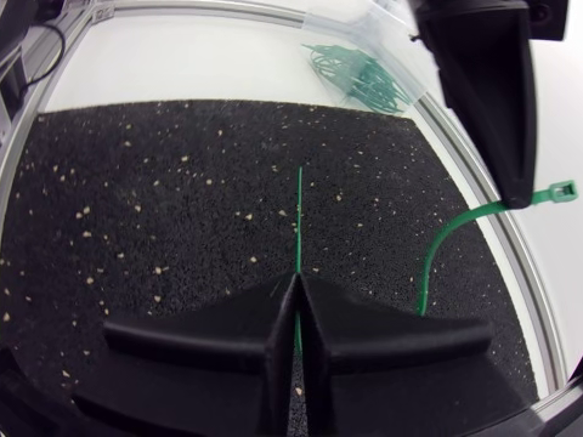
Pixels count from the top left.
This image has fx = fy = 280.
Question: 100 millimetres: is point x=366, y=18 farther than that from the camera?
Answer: yep

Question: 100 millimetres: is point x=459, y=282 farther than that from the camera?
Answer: yep

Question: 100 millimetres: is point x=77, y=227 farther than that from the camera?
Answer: yep

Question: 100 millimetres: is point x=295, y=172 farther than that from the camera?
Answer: yep

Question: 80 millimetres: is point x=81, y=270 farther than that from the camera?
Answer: yep

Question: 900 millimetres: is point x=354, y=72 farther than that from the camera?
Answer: nope

